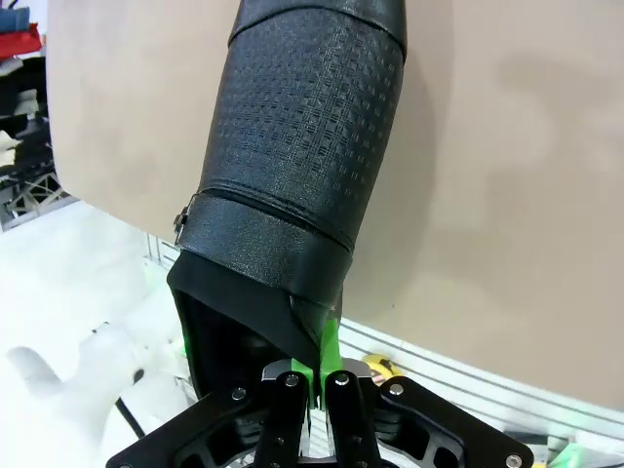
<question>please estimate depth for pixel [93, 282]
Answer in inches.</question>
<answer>55.1 in</answer>
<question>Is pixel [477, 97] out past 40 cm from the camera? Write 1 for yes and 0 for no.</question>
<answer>0</answer>
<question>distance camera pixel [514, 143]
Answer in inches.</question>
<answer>6.9 in</answer>
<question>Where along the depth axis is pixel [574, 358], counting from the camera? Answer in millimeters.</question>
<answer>197 mm</answer>
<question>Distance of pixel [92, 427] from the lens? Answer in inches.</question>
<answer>16.1 in</answer>
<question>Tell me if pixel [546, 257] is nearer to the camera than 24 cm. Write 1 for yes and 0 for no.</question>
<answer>1</answer>
